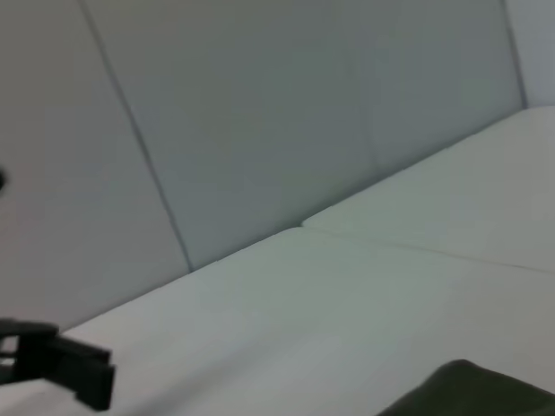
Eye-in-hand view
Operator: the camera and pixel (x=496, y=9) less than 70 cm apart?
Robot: No
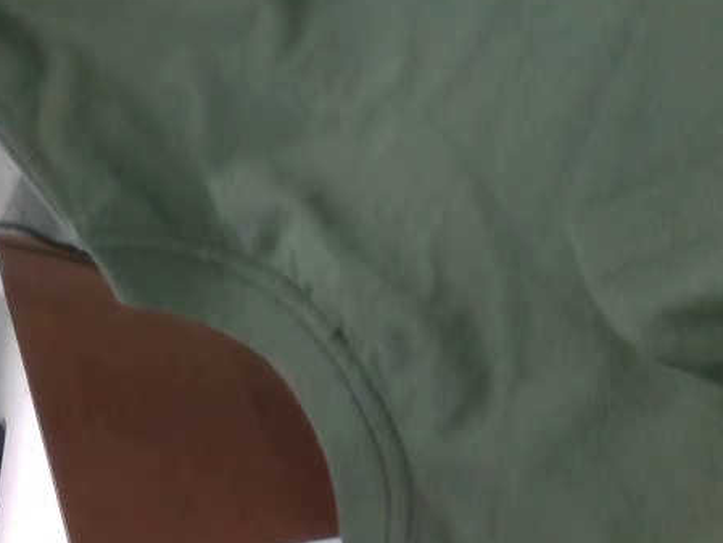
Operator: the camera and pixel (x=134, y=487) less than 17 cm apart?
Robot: No
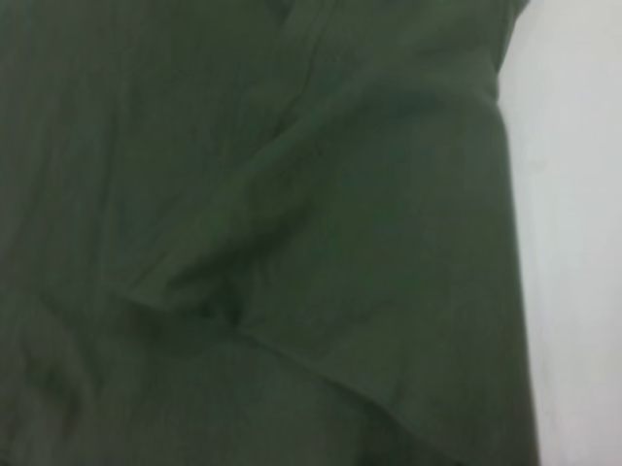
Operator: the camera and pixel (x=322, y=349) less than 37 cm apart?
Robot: Yes
